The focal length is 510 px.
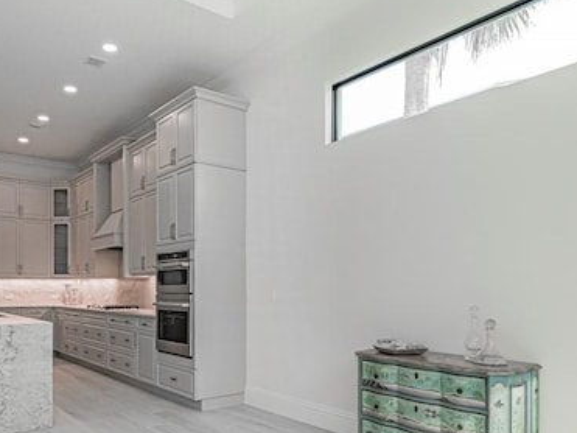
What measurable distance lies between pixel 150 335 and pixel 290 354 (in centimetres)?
158

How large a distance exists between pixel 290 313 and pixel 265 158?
1.43m

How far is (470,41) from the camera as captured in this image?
3.37 m

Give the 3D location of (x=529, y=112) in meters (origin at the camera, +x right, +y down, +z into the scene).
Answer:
(1.26, -0.53, 2.93)

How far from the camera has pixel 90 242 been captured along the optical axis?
686 cm

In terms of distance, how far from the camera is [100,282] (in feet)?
24.9

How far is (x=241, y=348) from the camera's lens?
4.60 m

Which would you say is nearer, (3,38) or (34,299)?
(3,38)

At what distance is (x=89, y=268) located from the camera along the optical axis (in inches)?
275

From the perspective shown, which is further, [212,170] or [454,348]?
[212,170]

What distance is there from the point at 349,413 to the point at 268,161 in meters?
2.26

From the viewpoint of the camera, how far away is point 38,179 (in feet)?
25.4

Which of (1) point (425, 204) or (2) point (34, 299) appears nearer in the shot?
(1) point (425, 204)

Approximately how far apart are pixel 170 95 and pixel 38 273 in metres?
3.84

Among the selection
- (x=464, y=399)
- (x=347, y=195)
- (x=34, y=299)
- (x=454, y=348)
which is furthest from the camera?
(x=34, y=299)

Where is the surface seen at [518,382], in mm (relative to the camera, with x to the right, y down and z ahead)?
(1127, 825, 2563)

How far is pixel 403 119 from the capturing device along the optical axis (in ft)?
11.7

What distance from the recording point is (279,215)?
445cm

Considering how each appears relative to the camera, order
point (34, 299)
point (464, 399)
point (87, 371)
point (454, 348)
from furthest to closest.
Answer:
point (34, 299) → point (87, 371) → point (454, 348) → point (464, 399)

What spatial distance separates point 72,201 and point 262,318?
4.59 metres

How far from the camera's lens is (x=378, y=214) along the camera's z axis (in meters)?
3.64

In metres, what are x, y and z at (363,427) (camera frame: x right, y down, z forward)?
(0.45, 1.29, 3.04)

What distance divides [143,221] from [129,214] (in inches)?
15.3
